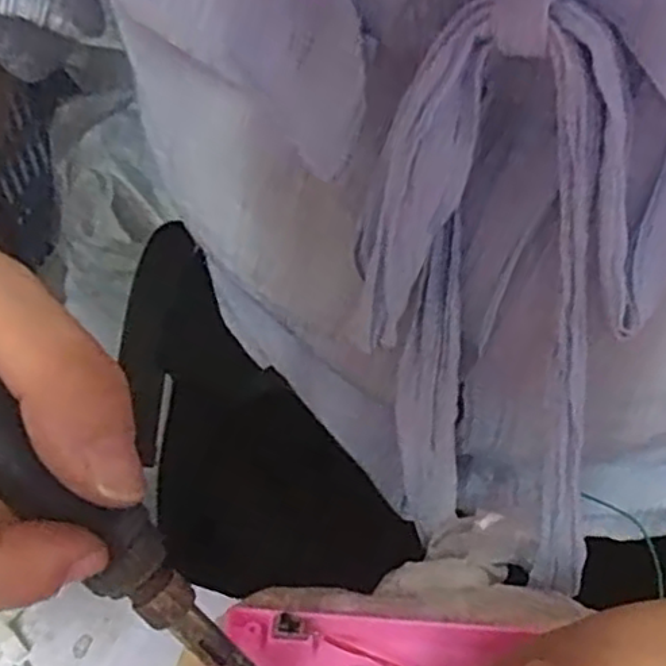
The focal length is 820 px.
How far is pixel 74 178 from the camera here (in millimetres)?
696

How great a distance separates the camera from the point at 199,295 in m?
0.410

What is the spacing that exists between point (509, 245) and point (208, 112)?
0.096 m

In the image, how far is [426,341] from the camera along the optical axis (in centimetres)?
24.8

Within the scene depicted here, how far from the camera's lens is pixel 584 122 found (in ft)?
0.638

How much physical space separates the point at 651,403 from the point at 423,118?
4.55 inches

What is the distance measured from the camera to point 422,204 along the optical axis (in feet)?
0.672

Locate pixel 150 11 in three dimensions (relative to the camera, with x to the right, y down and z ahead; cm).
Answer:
(-4.4, -7.6, 23.5)

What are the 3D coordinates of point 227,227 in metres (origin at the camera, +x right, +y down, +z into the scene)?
(-0.031, -0.029, 0.272)

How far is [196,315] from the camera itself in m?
0.408

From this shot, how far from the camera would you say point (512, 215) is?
22.9 cm

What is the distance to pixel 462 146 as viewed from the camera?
0.667 feet

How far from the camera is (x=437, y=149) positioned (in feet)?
0.661

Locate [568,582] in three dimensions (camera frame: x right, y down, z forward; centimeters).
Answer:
(8.0, 8.5, 26.3)
